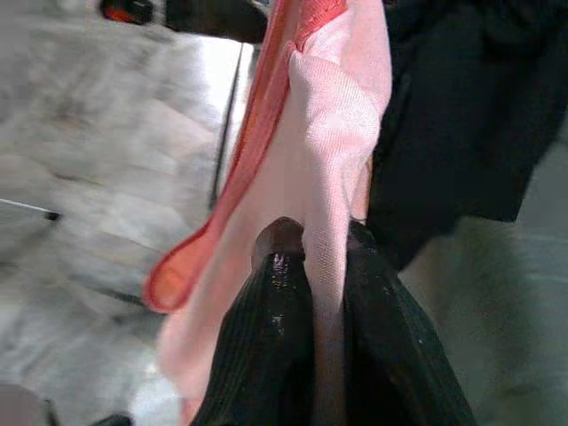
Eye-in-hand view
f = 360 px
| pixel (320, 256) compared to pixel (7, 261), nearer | pixel (320, 256) |
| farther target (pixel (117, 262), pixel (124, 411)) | pixel (117, 262) |
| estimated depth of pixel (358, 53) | 4 inches |
